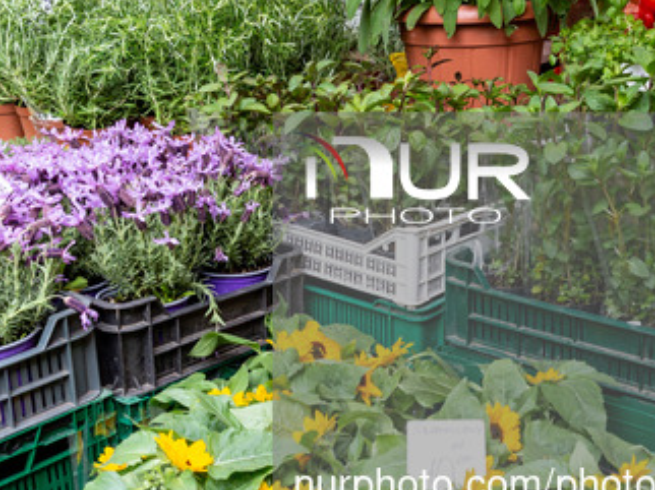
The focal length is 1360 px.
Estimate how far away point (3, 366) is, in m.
1.879
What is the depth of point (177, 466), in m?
1.616
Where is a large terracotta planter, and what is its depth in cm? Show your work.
Pixel: (474, 47)
Edge pixels: (403, 45), (542, 51)
Span in pixels = sqrt((542 - 403)**2 + (51 - 45)**2) = 139 px
Actual span ~ 26.8 cm
Depth = focal length * actual span / span in pixels = 1360 * 26.8 / 139 = 262.2 cm
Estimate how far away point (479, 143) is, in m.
1.373
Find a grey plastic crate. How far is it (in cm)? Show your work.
Pixel: (177, 332)
Edge pixels: (98, 362), (293, 273)
Span in pixels = sqrt((293 - 98)**2 + (362 - 273)**2) = 214 px
Actual span ~ 32.1 cm
Depth = focal length * actual span / span in pixels = 1360 * 32.1 / 214 = 204.0 cm
